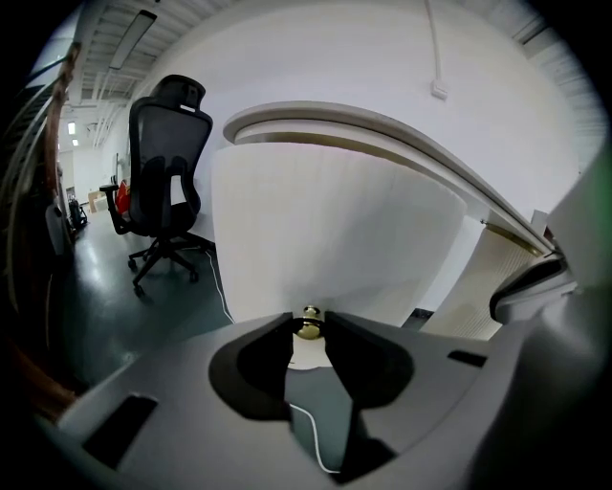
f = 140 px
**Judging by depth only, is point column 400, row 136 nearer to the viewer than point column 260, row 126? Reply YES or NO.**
YES

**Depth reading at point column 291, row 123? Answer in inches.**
4.8 in

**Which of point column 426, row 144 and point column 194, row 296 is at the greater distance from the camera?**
point column 194, row 296

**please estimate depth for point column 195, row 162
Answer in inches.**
27.6 in

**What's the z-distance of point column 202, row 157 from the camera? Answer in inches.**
32.3 in

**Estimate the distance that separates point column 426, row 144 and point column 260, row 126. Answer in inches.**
7.0 in

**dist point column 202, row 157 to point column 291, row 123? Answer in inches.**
45.2 in

